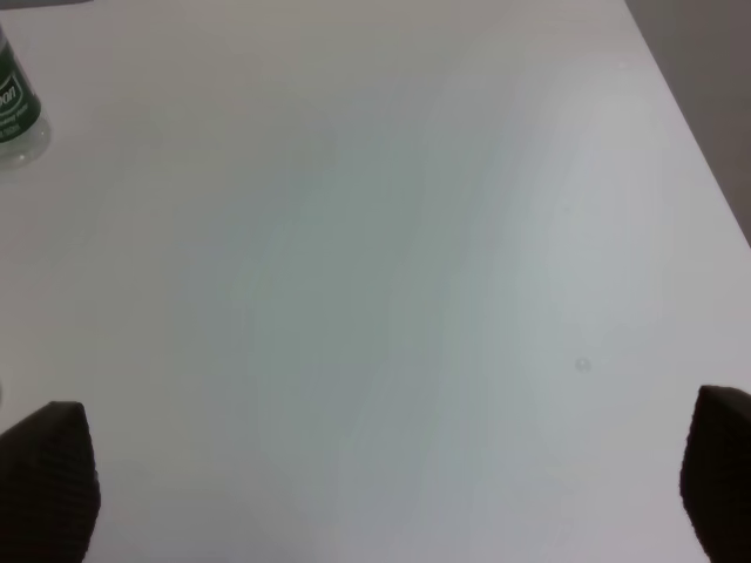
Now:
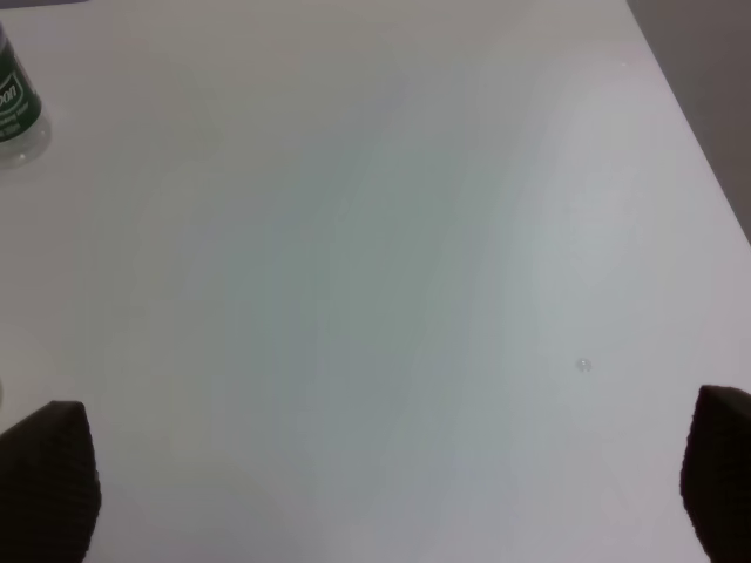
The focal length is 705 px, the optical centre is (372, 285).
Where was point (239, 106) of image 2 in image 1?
[239, 107]
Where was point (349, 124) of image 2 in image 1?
[348, 125]
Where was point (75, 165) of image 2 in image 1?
[74, 166]
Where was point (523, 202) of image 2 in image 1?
[522, 202]
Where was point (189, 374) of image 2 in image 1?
[188, 375]
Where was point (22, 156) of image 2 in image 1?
[22, 157]
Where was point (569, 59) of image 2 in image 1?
[568, 59]
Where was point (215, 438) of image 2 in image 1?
[214, 438]
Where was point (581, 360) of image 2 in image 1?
[579, 361]
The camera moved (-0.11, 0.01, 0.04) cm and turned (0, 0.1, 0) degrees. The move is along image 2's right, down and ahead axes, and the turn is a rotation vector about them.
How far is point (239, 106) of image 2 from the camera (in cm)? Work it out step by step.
Same point in image 1: (239, 107)
Lens distortion: small
Without the rotation = (239, 107) rotated by (0, -0.1, 0) degrees = (238, 107)
Parallax in x = 238 − 239 = -1 px, too small to triangulate
Depth ≈ 50.6 cm
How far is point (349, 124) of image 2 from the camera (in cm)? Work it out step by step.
Same point in image 1: (348, 125)
Lens distortion: small
Without the rotation = (348, 125) rotated by (0, -0.1, 0) degrees = (347, 125)
Parallax in x = 347 − 349 = -2 px, too small to triangulate
Depth ≈ 49.4 cm
